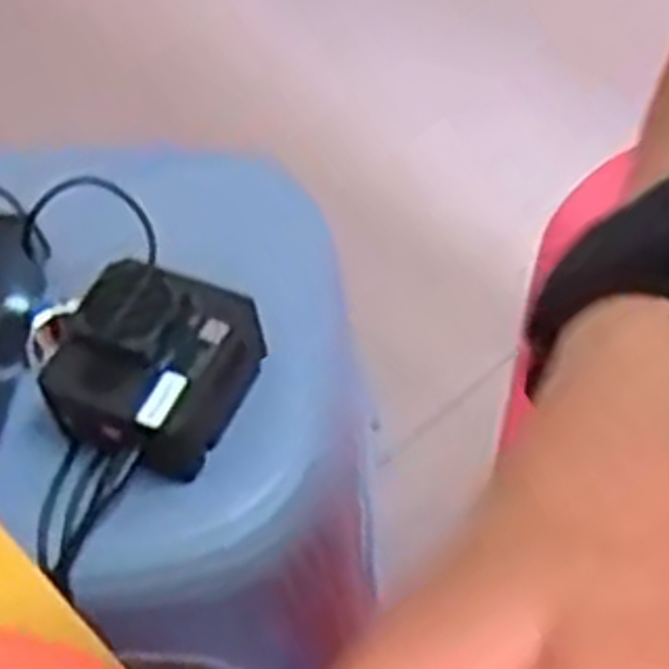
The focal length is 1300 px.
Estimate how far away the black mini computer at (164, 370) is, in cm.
58.2
